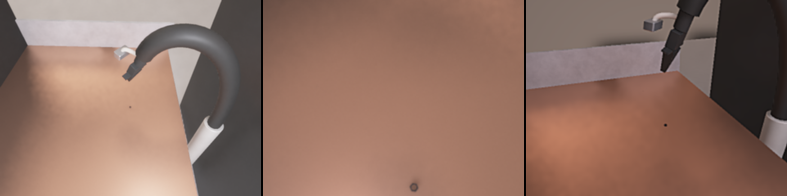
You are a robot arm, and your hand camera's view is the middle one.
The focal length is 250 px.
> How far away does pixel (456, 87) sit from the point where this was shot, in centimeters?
34.1 centimeters.
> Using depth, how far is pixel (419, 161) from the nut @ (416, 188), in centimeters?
3.4 centimeters.
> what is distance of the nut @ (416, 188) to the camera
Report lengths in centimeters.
30.6 centimeters.
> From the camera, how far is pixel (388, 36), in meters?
0.361 meters.
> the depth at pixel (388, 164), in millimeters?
315 millimeters.
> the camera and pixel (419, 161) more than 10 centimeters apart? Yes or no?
Yes.
